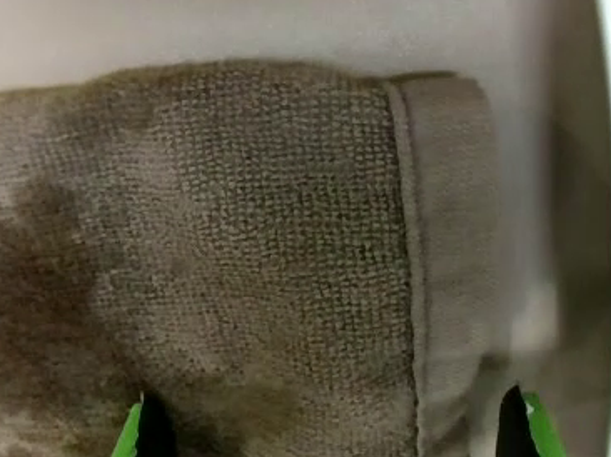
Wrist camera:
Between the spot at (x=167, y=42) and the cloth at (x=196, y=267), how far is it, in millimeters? The distance is about 48 mm.
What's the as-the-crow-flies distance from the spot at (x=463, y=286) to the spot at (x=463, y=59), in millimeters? Best guess: 48 mm.
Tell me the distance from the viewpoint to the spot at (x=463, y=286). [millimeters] 129 mm from the camera.
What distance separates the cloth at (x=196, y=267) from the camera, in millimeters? The cloth at (x=196, y=267) sits about 129 mm away.
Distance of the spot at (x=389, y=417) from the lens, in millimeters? Roughly 135 mm.
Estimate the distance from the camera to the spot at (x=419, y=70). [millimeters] Looks like 119 mm.
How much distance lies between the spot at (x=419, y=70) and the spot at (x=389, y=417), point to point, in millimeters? My estimate is 77 mm.
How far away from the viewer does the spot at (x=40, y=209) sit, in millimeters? Roughly 130 mm from the viewpoint.
